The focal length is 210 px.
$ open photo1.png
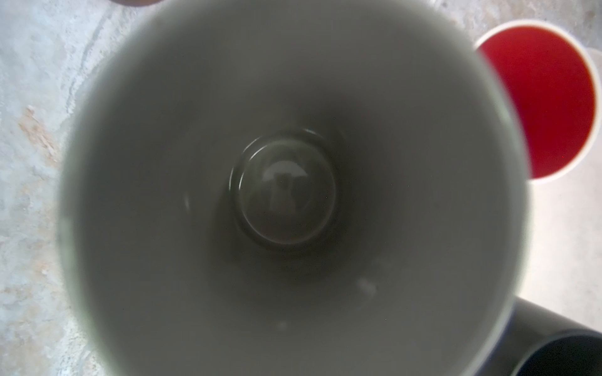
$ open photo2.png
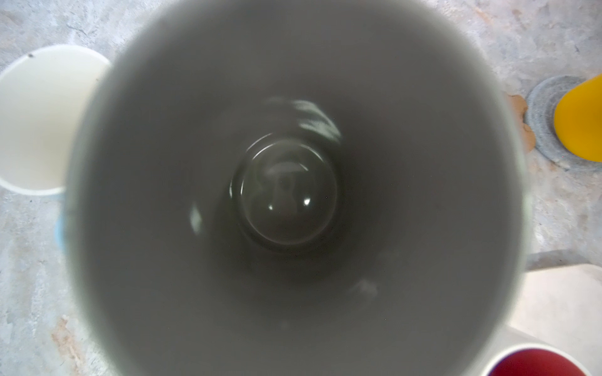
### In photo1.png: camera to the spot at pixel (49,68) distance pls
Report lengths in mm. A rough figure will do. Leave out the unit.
193

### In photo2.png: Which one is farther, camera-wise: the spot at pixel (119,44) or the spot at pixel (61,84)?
spot at pixel (119,44)

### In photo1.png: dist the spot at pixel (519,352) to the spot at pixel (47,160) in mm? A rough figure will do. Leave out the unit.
359

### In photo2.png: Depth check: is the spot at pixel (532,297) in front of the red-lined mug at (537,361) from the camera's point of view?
no

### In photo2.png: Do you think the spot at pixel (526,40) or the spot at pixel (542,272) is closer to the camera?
spot at pixel (542,272)

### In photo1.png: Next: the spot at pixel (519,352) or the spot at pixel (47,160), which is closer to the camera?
spot at pixel (519,352)

